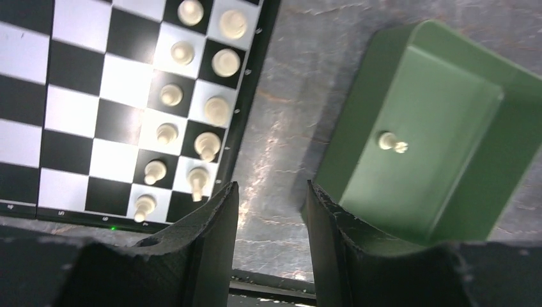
Q: In a 180-degree rotated copy of this photo, is the gripper to the right of the small pawn located at (198,175)? Format: JSON
A: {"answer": "no"}
Q: Is the board located at (89,66) closer to the image's right edge than to its left edge? Format: JSON
A: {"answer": "no"}
